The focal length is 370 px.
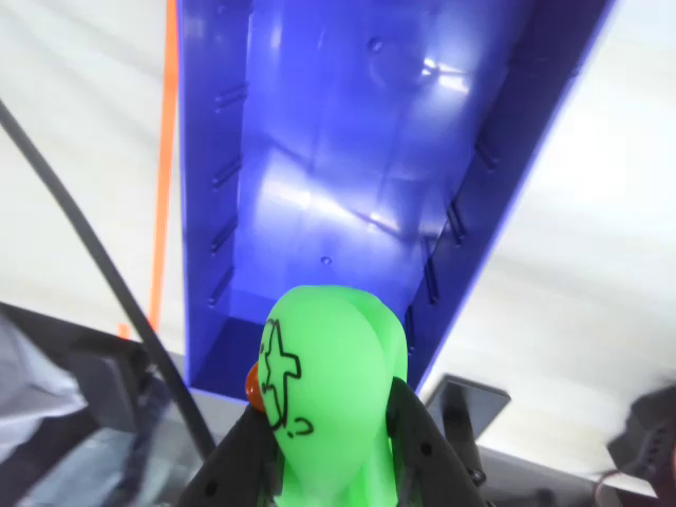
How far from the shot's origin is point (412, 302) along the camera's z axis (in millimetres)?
232

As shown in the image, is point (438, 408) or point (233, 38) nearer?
point (233, 38)

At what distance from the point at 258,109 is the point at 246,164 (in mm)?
30

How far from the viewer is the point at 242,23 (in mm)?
177

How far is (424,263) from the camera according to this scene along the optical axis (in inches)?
8.70

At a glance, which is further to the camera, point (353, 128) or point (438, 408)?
point (438, 408)

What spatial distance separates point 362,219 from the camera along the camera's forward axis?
0.710 ft

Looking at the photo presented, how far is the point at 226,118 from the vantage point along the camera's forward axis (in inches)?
7.21

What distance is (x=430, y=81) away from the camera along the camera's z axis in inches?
7.17

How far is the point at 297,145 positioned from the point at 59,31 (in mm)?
150

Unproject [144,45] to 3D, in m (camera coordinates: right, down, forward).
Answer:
(-0.090, -0.127, 0.201)

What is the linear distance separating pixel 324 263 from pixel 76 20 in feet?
0.642

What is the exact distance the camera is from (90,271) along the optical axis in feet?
0.884

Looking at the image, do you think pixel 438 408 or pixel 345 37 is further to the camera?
pixel 438 408

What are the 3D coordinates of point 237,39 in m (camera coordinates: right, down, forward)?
(-0.034, -0.113, 0.175)

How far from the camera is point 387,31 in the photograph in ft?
0.581

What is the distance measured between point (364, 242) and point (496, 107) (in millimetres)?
94

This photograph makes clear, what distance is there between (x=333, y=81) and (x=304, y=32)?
0.026 m

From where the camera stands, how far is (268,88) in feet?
0.642

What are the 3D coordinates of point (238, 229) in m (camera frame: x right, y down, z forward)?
(-0.045, -0.030, 0.233)

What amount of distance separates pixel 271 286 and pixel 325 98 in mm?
119
